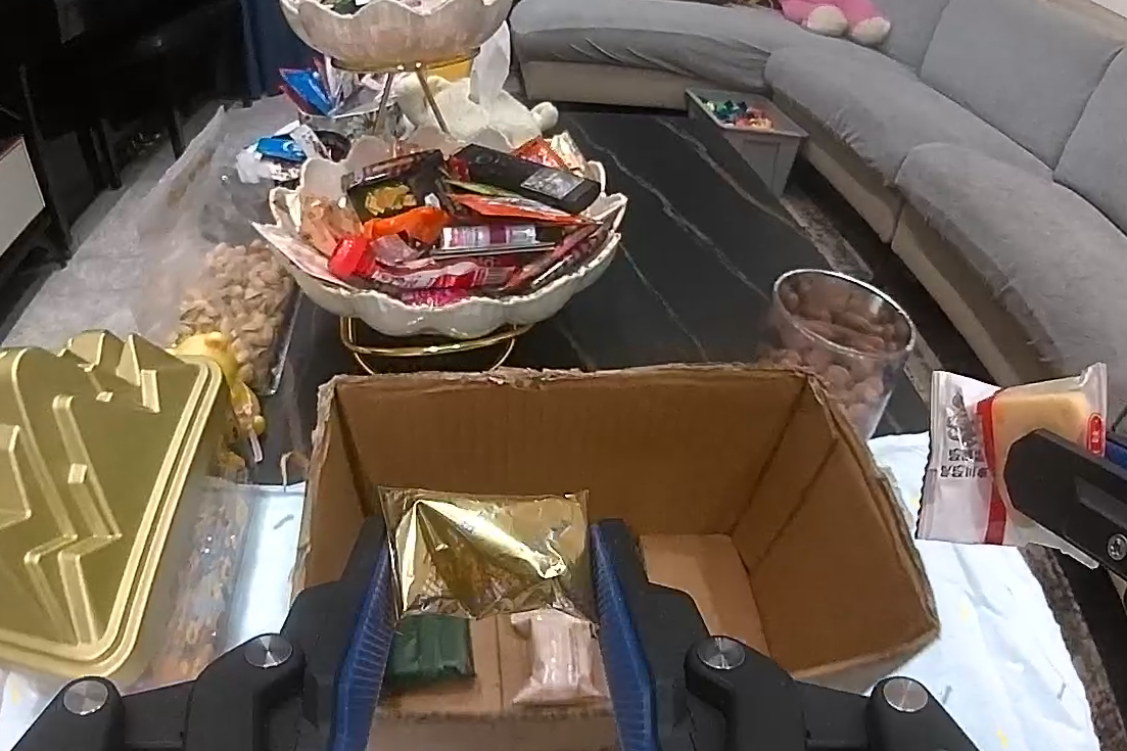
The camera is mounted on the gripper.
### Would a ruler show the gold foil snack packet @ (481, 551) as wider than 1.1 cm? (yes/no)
Yes

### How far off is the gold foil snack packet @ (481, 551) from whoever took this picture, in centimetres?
10.7 cm

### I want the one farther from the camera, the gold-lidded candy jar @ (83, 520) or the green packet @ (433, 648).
The green packet

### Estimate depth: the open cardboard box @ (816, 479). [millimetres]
275 mm

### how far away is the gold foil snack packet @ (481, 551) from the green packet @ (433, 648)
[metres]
0.229 m

